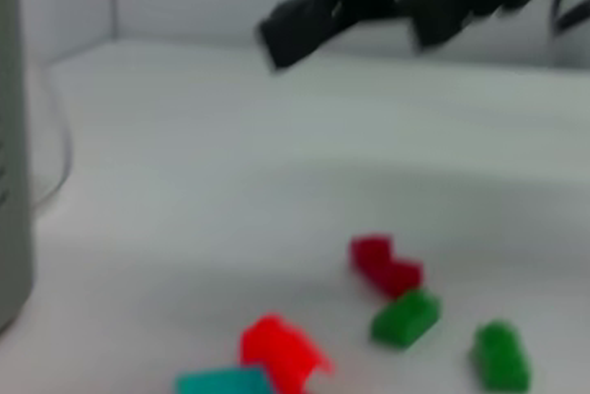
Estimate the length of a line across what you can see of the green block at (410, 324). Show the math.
Actual size ≈ 1.7 cm
Edge pixels: (390, 302), (421, 336)
Size in the image = √((421 − 390)² + (336 − 302)²) = 46 px
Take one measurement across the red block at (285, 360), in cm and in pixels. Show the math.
Actual size ≈ 2.0 cm
Edge pixels: (271, 377), (306, 336)
Size in the image = √((306 − 271)² + (377 − 336)²) = 54 px
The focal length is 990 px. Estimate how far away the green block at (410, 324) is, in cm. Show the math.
Distance = focal length × actual size ÷ size in the image = 990 × 1.7 ÷ 46 = 36.6 cm
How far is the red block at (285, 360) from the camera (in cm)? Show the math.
Distance = focal length × actual size ÷ size in the image = 990 × 2.0 ÷ 54 = 36.7 cm
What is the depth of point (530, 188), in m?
0.55
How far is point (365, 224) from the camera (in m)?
0.50
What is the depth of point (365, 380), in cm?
36.3
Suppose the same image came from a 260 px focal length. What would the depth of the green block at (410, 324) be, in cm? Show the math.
Distance = focal length × actual size ÷ size in the image = 260 × 1.7 ÷ 46 = 9.6 cm
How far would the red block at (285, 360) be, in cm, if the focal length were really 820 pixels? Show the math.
Distance = focal length × actual size ÷ size in the image = 820 × 2.0 ÷ 54 = 30.4 cm
